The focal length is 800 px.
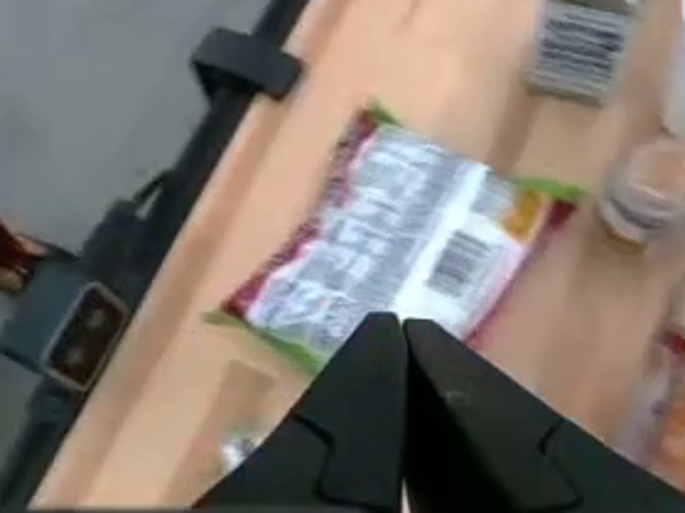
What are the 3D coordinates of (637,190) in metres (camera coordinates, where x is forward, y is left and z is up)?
(0.324, -0.120, 0.027)

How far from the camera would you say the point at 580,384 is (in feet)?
1.162

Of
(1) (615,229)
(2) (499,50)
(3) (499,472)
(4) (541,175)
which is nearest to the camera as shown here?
(3) (499,472)

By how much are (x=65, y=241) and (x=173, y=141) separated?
25.3 centimetres

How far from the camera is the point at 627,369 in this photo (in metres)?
0.354

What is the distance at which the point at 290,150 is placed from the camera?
41.1 centimetres

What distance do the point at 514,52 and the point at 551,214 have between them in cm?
10.6

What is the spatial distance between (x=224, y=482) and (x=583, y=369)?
1.041 ft

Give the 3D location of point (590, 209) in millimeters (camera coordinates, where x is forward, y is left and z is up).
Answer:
(383, -119, 23)

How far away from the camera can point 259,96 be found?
0.426 metres

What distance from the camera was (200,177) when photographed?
1.350 feet

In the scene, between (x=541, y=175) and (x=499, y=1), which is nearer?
(x=541, y=175)

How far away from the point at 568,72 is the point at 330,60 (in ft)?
0.415

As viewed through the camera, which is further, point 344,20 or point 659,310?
point 344,20

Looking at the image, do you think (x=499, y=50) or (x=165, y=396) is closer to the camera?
(x=165, y=396)

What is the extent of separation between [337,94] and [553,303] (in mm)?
156

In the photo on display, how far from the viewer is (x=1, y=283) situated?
4.211ft

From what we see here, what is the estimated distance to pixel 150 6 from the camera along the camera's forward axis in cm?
151.5

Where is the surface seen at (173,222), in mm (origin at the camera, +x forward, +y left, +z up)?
(404, 86, 18)

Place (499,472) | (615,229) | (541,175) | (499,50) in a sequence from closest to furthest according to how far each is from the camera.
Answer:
1. (499,472)
2. (615,229)
3. (541,175)
4. (499,50)

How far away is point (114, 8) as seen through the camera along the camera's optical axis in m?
1.527

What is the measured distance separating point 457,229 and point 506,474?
281 mm

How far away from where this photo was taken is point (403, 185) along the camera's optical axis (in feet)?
1.172
